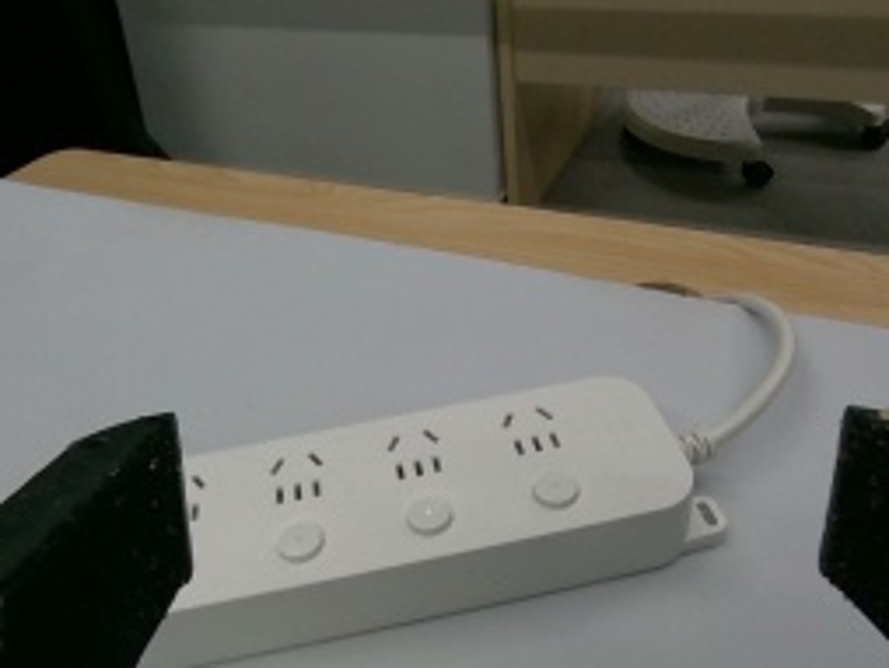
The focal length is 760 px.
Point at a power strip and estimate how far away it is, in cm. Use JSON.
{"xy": [390, 522], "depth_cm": 24.9}
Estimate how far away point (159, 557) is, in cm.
8.6
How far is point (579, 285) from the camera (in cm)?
39.7
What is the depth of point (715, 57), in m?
1.205
